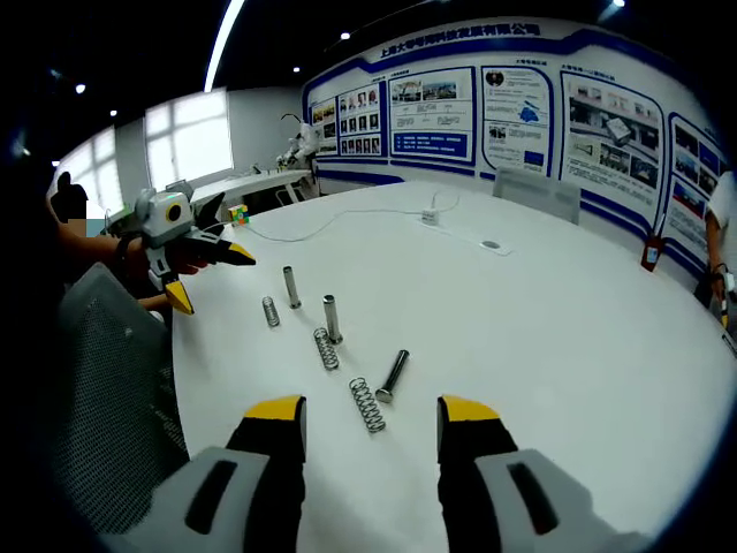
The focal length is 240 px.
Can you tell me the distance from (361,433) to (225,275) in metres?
0.382

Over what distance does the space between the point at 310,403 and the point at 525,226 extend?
0.721m

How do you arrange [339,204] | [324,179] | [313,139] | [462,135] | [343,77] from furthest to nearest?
[324,179]
[343,77]
[313,139]
[462,135]
[339,204]

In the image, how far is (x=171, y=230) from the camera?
23.6 centimetres

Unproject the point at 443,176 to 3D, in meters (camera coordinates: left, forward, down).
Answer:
(-0.766, 2.358, -1.159)

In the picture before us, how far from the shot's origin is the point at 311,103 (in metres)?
3.552

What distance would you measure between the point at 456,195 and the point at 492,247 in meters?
0.536

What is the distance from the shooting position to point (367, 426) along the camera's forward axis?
0.176 metres

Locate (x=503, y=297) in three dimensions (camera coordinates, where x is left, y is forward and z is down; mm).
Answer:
(-192, 320, 19)

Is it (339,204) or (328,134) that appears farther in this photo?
(328,134)

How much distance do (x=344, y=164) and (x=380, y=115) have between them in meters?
1.150

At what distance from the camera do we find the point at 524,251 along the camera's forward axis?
0.458m

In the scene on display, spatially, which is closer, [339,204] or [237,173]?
[339,204]

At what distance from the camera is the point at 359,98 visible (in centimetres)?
270.5

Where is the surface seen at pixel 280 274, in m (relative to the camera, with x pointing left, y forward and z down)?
(0.158, 0.394, -0.017)

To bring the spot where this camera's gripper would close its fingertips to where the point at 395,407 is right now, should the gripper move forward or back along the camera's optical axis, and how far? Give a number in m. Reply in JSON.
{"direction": "forward", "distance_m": 0.067}

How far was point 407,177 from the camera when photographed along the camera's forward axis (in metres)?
2.767

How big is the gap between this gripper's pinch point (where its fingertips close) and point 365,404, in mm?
81

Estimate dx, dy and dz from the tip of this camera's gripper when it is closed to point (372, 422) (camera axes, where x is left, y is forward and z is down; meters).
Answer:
(0.004, 0.053, 0.052)

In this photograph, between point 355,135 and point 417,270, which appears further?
point 355,135

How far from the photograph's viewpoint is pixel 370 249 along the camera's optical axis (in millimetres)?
468

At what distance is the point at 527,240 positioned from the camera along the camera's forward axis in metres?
0.513

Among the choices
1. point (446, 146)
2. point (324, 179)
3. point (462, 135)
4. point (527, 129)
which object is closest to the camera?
point (527, 129)

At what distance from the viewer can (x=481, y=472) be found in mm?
48

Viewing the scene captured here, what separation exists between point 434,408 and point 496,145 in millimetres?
2315

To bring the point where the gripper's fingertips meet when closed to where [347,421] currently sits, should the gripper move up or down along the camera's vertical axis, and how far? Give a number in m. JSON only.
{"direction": "down", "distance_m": 0.053}

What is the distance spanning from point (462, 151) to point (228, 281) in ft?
7.868
